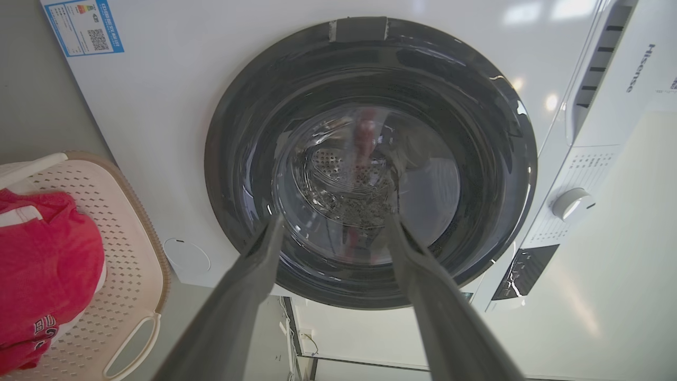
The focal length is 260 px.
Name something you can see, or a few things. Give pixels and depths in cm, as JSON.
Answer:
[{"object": "basket", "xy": [124, 264], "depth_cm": 37.8}]

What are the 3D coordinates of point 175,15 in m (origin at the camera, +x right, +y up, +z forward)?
(-0.197, 0.207, 0.301)

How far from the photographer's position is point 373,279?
480mm

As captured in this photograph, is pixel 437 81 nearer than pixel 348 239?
Yes

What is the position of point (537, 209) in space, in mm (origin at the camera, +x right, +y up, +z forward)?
(326, -42, 407)

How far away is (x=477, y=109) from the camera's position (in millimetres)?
309

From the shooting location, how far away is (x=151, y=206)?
448mm

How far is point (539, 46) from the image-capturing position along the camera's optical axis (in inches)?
11.26

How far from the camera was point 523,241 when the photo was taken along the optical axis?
44.1 cm

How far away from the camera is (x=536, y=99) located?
318mm

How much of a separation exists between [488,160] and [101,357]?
62.7 centimetres

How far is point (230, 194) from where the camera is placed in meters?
0.40

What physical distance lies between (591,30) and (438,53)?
0.18 meters

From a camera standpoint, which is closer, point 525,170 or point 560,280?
point 525,170

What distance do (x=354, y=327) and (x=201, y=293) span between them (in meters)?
0.84

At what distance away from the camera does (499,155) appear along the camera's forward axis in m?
0.34

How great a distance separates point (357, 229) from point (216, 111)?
29.5 cm
